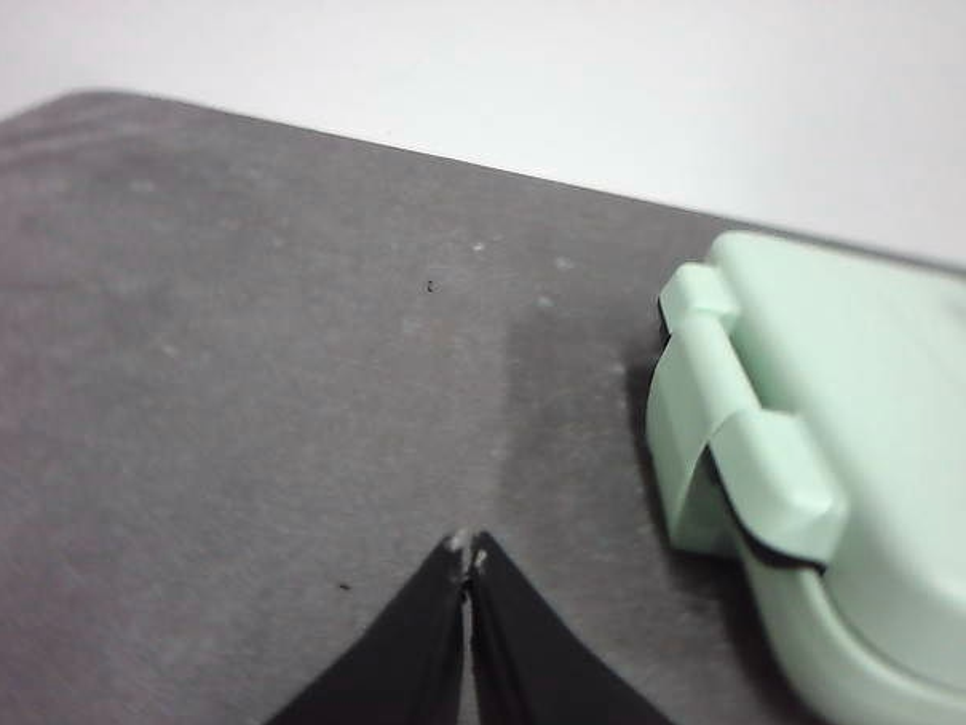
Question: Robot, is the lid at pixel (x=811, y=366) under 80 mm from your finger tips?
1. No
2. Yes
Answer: 1

